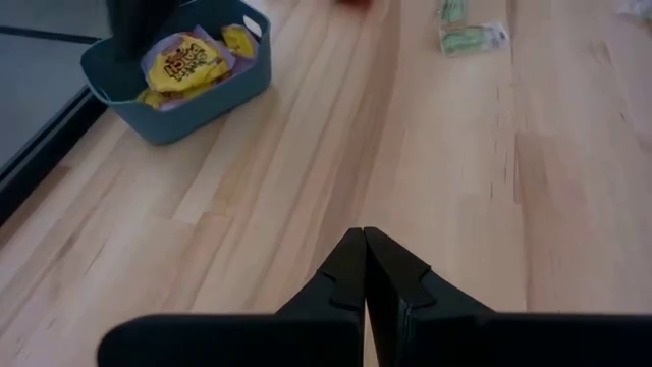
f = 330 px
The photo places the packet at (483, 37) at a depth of 0.350 meters.
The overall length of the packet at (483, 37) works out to 0.075 meters.
